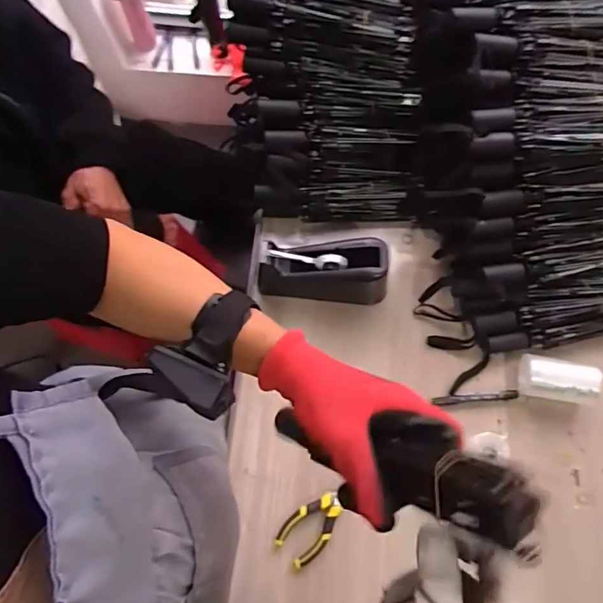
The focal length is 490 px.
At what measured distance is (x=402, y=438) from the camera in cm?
30.9

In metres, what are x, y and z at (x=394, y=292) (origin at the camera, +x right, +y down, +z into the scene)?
(0.153, -0.016, 0.792)

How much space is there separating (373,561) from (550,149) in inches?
23.37

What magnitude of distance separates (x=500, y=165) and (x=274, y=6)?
1.286ft

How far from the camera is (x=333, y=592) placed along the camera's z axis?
0.65 metres

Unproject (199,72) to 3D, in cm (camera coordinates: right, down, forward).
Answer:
(-29.8, -67.7, 144.2)

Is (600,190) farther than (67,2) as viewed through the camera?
No

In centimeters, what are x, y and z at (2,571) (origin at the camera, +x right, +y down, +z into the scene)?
(-12.3, 11.2, 21.7)

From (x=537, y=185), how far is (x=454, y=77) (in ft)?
0.62

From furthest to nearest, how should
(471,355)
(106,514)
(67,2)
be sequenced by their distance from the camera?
(67,2), (471,355), (106,514)

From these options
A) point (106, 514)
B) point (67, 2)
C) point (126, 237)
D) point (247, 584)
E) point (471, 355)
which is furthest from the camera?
point (67, 2)

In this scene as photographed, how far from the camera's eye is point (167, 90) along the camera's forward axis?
1.49 metres

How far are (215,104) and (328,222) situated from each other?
2.978ft

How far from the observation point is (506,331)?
71.8cm

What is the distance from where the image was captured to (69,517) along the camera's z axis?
241 mm

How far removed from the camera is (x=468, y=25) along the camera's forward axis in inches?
24.37

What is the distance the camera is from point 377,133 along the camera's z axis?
0.75 meters

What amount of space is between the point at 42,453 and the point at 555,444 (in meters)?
0.69

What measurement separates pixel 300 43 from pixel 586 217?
487 millimetres

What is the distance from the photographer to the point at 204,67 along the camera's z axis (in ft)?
4.72

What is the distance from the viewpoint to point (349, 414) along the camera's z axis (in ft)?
1.03

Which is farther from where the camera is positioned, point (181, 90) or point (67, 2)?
point (181, 90)

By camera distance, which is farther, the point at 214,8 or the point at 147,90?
the point at 147,90
